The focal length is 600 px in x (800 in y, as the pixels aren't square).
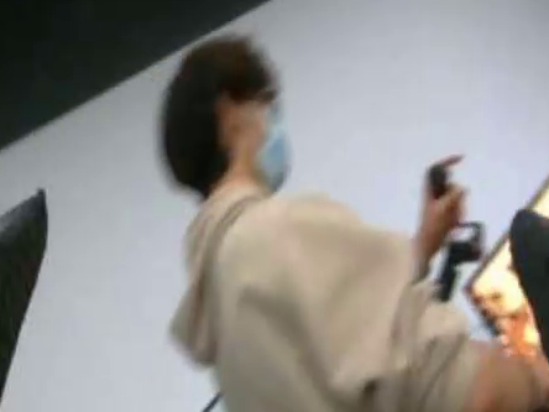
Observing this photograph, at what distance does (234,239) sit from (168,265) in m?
2.334

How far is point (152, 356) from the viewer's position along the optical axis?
286.0 centimetres

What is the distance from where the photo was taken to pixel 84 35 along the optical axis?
3.556 m

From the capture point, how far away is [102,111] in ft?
11.633

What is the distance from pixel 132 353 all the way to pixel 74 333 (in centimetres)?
29.1

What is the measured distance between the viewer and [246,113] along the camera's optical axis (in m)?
1.100

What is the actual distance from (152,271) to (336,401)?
2431 mm

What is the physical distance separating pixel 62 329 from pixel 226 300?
2.221m

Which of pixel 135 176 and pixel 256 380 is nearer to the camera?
pixel 256 380

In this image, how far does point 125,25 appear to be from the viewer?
12.330ft

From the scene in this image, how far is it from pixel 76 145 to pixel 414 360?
9.639 ft

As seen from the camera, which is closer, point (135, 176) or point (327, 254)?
point (327, 254)

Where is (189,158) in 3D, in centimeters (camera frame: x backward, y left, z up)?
(-111.0, 15.6, 6.5)

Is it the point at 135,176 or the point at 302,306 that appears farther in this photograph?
the point at 135,176

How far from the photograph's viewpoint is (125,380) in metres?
2.804

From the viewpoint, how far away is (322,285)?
819 mm

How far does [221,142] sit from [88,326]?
2.040 m

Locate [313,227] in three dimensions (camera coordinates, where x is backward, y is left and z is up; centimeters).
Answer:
(-85.9, -5.5, -2.2)

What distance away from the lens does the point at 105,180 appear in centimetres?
332.4

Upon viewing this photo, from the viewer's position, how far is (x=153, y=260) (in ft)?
10.382

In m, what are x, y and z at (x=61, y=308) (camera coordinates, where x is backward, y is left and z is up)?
(-2.895, 1.048, -0.378)
